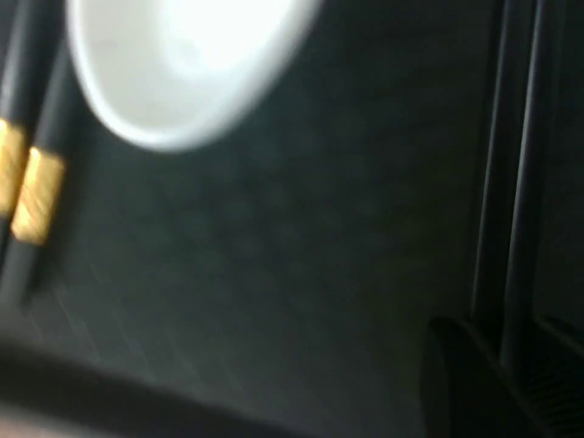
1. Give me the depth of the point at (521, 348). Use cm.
approx. 12.1 cm
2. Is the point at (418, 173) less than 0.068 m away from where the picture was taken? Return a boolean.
false
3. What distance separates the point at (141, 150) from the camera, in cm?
approx. 13.8 cm
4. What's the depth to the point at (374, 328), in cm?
approx. 16.9 cm
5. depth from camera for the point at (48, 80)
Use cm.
approx. 12.4 cm
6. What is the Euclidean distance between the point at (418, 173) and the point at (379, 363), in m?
approx. 0.062 m
